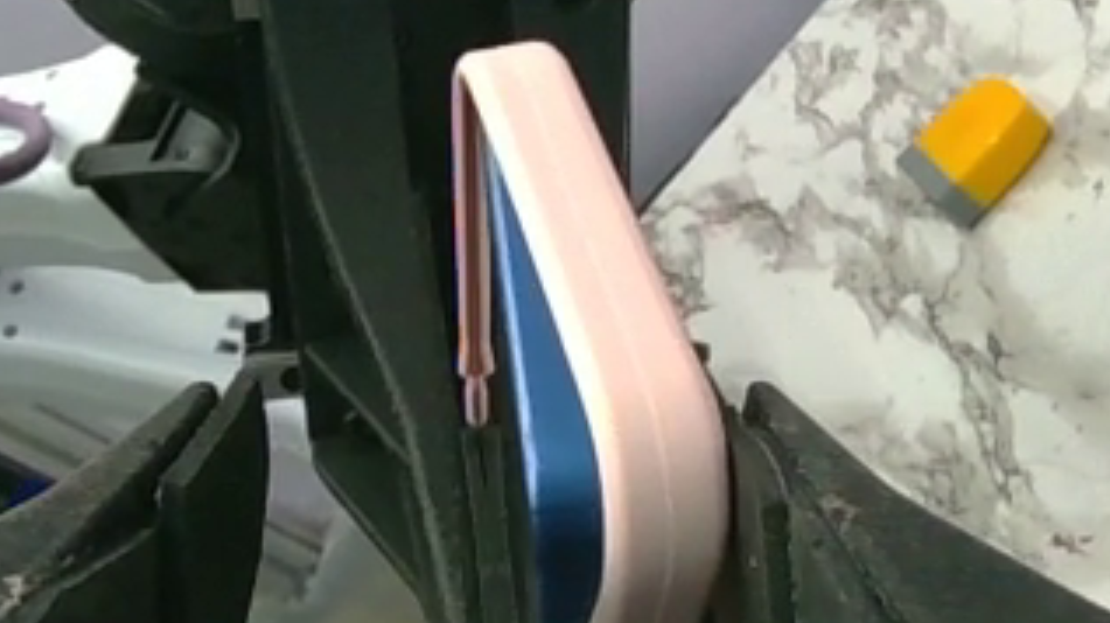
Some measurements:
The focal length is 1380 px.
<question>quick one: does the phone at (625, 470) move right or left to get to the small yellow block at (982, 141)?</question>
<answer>right</answer>
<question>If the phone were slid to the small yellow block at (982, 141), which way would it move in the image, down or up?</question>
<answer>up</answer>
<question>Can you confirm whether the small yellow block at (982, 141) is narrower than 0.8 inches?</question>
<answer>no</answer>
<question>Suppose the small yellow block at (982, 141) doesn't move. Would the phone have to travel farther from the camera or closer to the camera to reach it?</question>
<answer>farther</answer>
